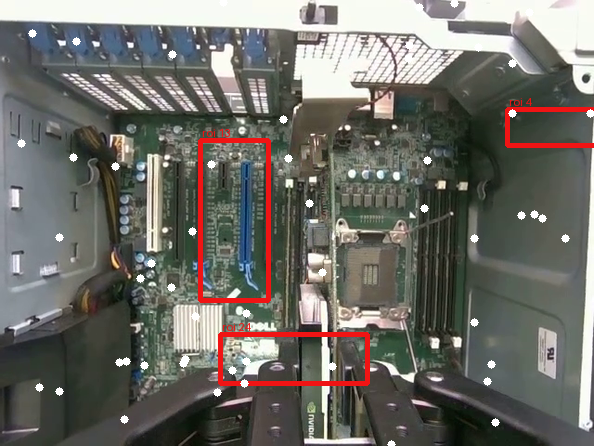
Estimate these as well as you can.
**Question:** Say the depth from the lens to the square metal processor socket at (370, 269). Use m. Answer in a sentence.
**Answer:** From the viewpoint of this photo, the square metal processor socket at (370, 269) is 0.338 metres away.

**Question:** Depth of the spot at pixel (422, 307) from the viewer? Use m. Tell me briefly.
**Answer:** The depth of the spot at pixel (422, 307) is 0.342 metres.

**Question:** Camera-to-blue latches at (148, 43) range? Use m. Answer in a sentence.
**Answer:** Measured from the camera, the blue latches at (148, 43) are 0.210 metres away.

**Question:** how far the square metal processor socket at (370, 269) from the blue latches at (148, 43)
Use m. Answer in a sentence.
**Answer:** distance from the square metal processor socket at (370, 269) to the blue latches at (148, 43) is roughly 0.248 metres

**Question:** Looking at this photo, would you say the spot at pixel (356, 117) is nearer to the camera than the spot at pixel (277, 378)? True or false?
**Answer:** False.

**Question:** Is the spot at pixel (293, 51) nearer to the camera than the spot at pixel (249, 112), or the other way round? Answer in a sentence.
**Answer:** The nearer to the camera, of the spot at pixel (249, 112) and the spot at pixel (293, 51), is the spot at pixel (293, 51).

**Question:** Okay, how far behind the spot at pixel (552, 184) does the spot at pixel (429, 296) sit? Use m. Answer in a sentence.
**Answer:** The depth offset of the spot at pixel (429, 296) relative to the spot at pixel (552, 184) is 0.108 metres.

